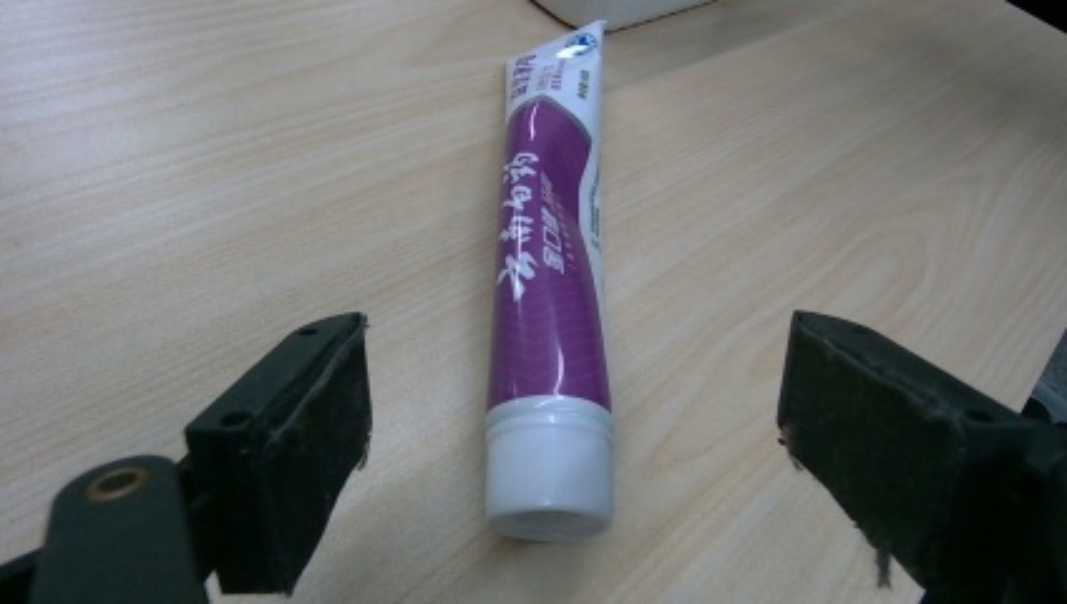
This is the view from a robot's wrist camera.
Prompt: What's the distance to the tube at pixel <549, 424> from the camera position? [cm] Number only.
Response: 11.5

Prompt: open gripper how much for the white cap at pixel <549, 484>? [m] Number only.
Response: 0.026

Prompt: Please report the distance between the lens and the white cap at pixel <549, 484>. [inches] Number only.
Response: 4.3

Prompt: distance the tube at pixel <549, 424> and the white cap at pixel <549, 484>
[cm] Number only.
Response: 1.2

